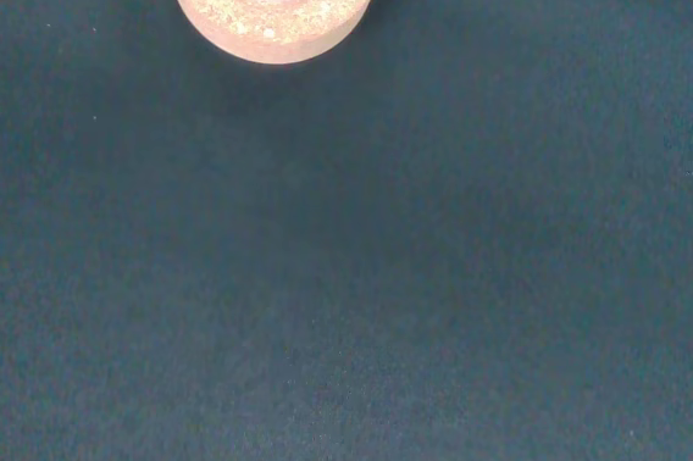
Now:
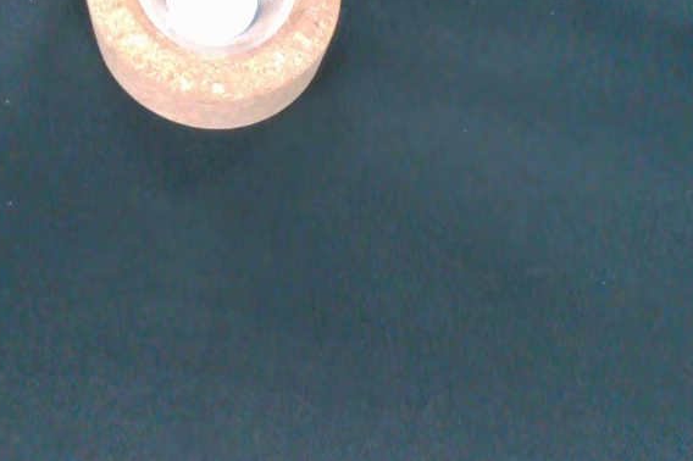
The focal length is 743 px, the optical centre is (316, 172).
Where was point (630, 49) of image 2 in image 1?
[669, 5]
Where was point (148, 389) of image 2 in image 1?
[200, 279]
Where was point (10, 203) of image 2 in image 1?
[95, 117]
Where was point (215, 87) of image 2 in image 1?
[266, 32]
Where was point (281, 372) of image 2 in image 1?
[310, 276]
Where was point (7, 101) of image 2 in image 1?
[95, 29]
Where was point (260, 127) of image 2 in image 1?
[308, 64]
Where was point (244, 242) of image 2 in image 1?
[287, 164]
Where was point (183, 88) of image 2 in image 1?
[239, 31]
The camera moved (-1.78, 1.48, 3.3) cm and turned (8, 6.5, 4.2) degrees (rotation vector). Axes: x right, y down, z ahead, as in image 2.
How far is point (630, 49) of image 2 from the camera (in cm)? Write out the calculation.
Same point in image 1: (669, 5)
Lens distortion: small
Without the rotation = (669, 5) rotated by (-8, -6.5, -4.2) degrees = (556, 96)
Shift in x = 556 - 630 = -74 px
Pixels from centre = 556 - 316 = 240 px
Depth = (focal length · move right - pixels from centre · move ahead) / shift = (743 · (-1.78) - 240 · 3.3) / (-74) = (-1322.54 - 792) / (-74) = -2114.54 / (-74) = 28.6 cm
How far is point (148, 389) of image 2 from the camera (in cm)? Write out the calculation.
Same point in image 1: (200, 279)
Lens distortion: small
Without the rotation = (200, 279) rotated by (-8, -6.5, -4.2) degrees = (119, 404)
Shift in x = 119 - 148 = -29 px
Pixels from centre = 119 - 316 = -197 px
Depth = (focal length · move right - pixels from centre · move ahead) / shift = (743 · (-1.78) - (-197) · 3.3) / (-29) = (-1322.54 - (-650.1)) / (-29) = -672.44 / (-29) = 23.2 cm
